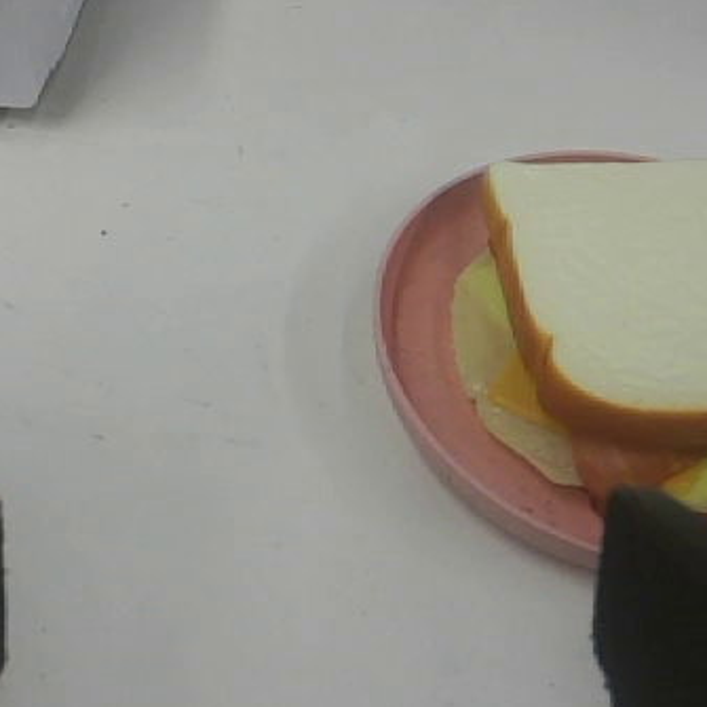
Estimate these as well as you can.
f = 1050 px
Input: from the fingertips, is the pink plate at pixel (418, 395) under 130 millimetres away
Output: No
